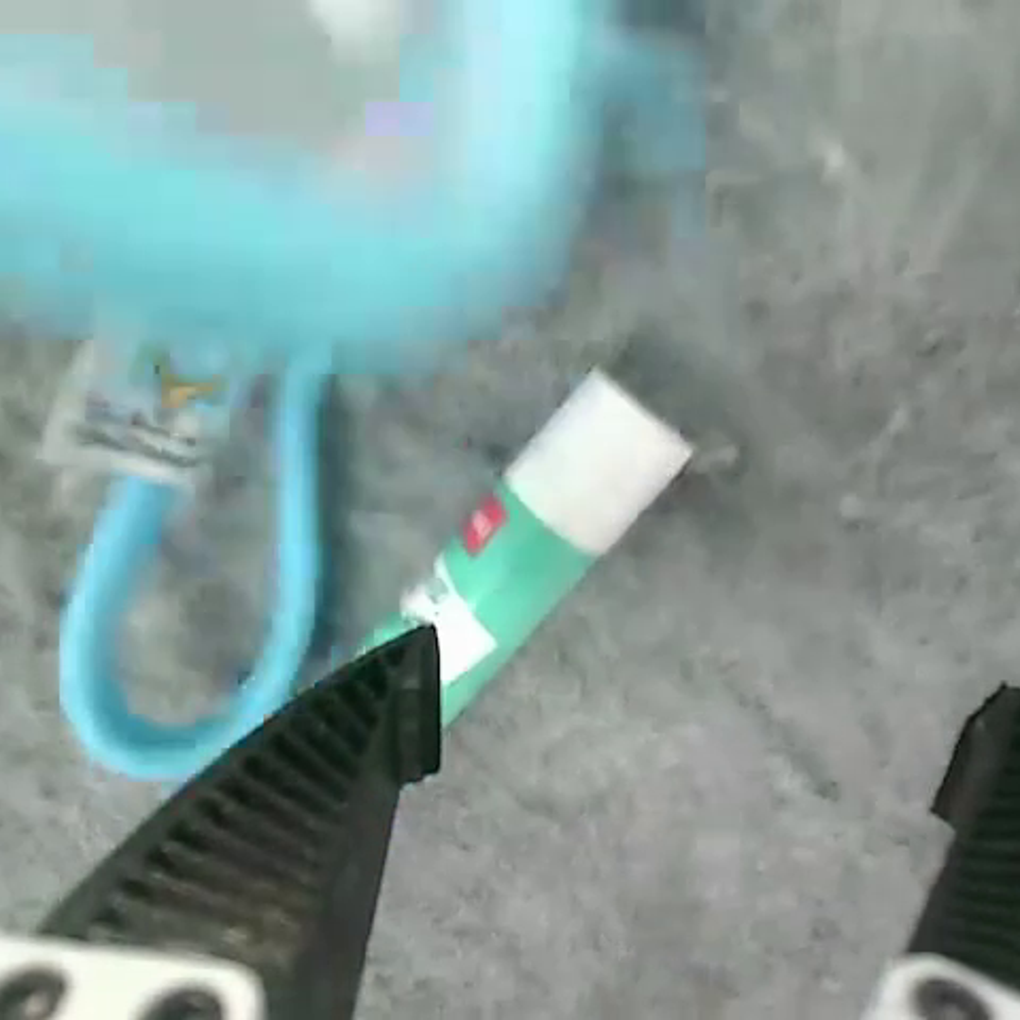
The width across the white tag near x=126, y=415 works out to 28 millimetres.
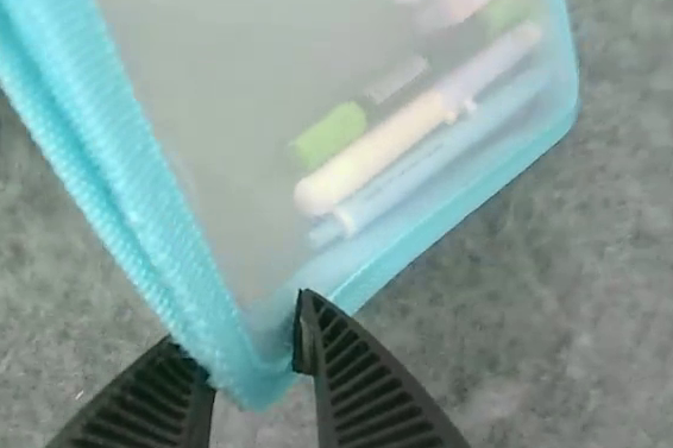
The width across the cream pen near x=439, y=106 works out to 13 millimetres.
